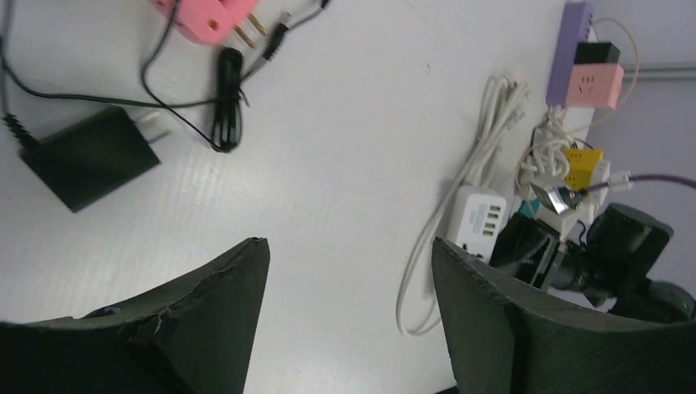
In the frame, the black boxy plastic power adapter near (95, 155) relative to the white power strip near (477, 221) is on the left.
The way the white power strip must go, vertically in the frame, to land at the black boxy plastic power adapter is up.
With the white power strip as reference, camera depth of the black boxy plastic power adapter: closer.
